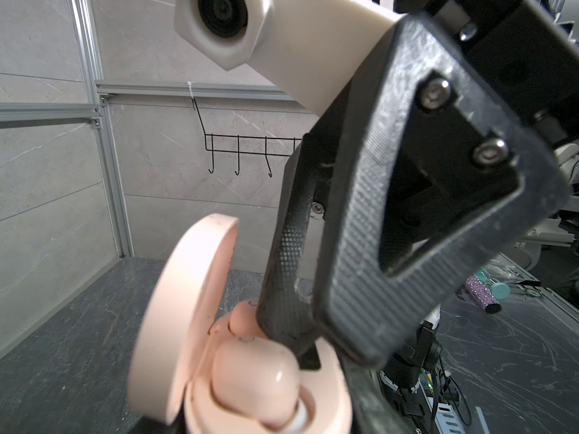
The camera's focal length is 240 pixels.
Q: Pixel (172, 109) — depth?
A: Roughly 62.7 cm
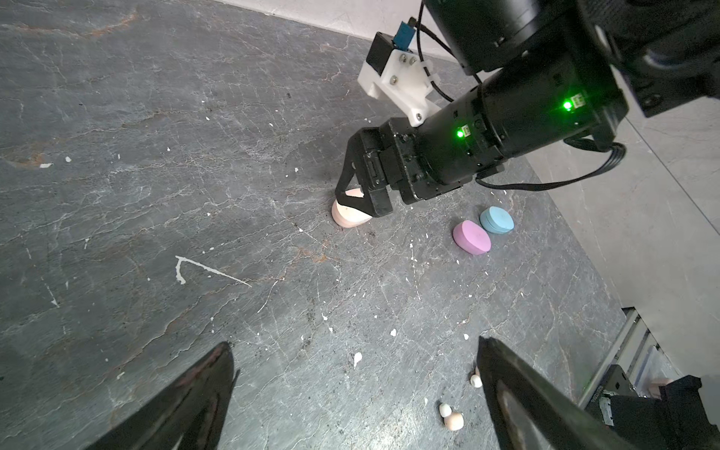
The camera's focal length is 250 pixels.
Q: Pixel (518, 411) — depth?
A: Roughly 7.4 cm
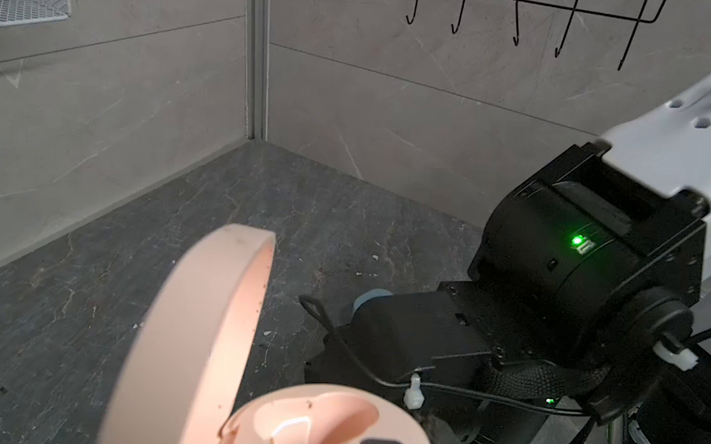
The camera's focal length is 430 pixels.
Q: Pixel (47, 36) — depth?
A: Roughly 51.7 cm
